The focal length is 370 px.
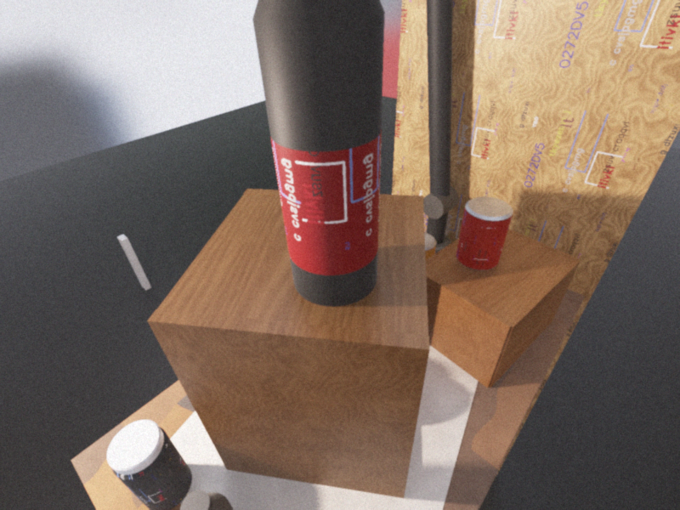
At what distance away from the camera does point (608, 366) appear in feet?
5.590

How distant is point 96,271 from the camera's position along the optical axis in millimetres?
2421

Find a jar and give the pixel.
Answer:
(150,465)

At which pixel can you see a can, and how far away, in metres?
(483, 232), 0.590 metres

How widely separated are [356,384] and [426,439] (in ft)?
0.960

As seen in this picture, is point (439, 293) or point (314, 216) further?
point (439, 293)

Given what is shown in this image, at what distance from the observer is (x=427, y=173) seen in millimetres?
919

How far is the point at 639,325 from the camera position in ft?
6.197

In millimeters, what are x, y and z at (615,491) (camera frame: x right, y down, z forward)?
(983, 844, 1304)

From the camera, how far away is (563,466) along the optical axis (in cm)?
137.7

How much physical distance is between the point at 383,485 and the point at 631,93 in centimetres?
70.8

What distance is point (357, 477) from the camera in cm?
48.9

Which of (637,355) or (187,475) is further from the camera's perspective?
(637,355)

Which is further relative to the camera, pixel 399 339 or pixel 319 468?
pixel 319 468

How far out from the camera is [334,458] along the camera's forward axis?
18.33 inches

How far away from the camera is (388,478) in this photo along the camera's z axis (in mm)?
476

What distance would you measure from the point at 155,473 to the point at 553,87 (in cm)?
85.6

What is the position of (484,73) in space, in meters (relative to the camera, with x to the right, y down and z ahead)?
(0.284, -0.356, 0.718)

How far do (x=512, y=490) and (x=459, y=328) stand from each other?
108.7 cm
